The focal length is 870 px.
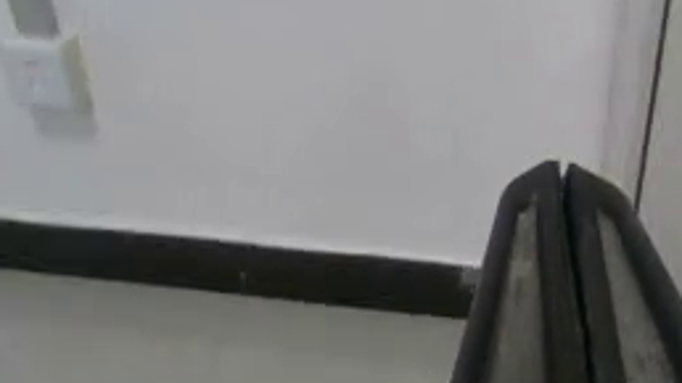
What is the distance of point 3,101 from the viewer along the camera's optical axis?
2.525 ft

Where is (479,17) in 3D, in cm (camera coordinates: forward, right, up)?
(63.4, 10.4, 12.9)

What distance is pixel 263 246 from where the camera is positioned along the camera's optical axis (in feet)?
2.517

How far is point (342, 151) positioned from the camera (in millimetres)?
715

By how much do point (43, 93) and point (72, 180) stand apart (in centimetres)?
8.8

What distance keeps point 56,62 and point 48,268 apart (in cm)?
21.1

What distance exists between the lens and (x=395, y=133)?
0.695m

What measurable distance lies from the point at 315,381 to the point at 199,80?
0.261 meters

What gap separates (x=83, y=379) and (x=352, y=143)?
0.965 ft

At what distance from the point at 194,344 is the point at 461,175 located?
27.1cm

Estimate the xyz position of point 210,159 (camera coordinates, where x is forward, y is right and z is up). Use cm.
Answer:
(74.8, -10.5, 2.5)

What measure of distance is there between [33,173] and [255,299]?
0.219 metres

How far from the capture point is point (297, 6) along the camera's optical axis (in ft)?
2.186

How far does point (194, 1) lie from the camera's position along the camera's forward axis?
0.685 m

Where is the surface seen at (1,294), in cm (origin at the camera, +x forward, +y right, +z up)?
(82.5, -29.8, -9.4)

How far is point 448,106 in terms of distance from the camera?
674 millimetres

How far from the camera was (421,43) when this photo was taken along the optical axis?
2.150ft

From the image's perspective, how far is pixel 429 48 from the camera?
25.82 inches
